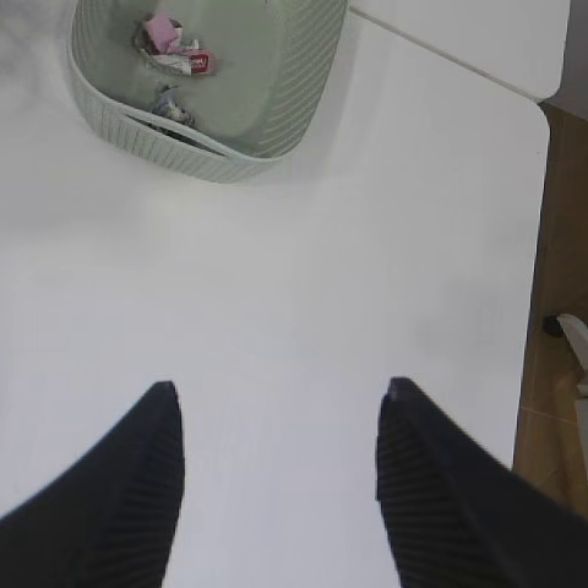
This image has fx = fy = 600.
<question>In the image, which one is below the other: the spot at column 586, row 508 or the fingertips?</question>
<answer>The spot at column 586, row 508</answer>
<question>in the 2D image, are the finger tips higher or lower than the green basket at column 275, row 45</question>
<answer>Lower</answer>
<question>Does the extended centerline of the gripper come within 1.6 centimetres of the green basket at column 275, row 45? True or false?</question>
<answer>False</answer>
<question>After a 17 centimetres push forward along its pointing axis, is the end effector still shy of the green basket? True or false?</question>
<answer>True</answer>
